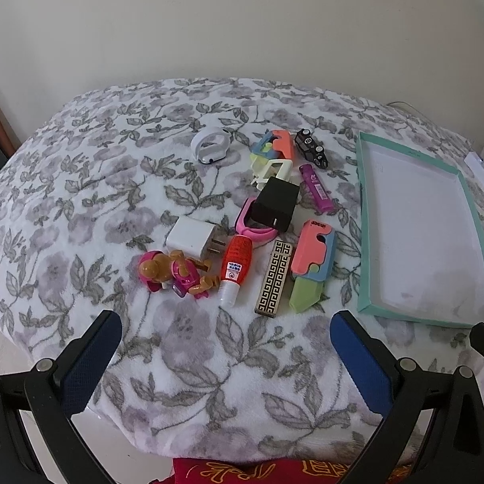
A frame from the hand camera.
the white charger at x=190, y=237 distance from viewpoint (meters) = 0.258
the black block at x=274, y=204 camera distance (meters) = 0.249
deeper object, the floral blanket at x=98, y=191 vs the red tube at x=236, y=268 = floral blanket
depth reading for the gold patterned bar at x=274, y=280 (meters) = 0.237
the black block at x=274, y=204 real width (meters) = 0.040
